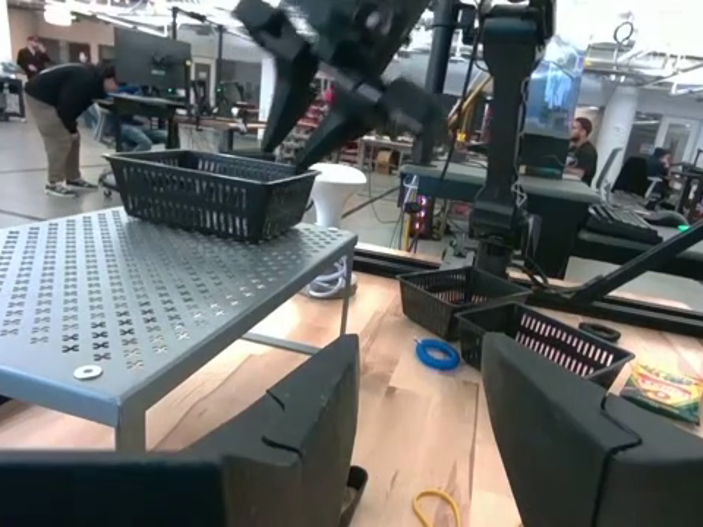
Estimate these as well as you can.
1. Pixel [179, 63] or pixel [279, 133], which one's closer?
Pixel [279, 133] is nearer the lens.
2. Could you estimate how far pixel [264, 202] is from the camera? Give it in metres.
Estimated at 0.393 metres.
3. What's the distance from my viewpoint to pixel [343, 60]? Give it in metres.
0.343 metres.
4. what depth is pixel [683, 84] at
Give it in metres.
That's 3.366 metres.
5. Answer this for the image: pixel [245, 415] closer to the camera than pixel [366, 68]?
Yes
